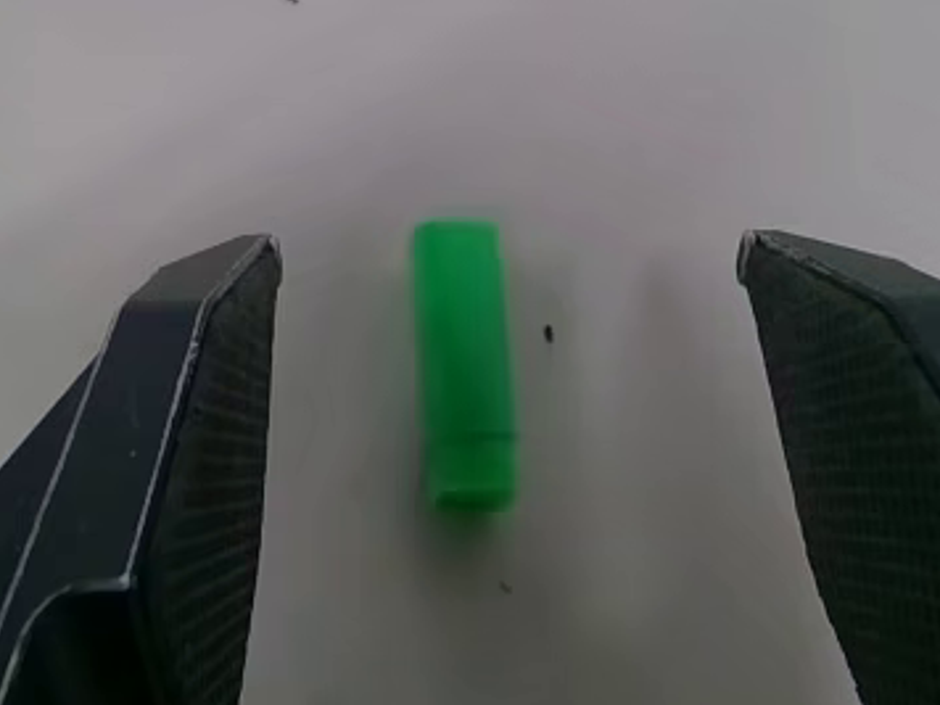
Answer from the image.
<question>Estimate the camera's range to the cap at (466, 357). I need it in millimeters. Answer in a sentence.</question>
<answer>The camera is separated from the cap at (466, 357) by 107 mm.</answer>
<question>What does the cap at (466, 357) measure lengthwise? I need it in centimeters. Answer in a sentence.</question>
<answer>The real-world length of the cap at (466, 357) comes to approximately 3.2 cm.</answer>
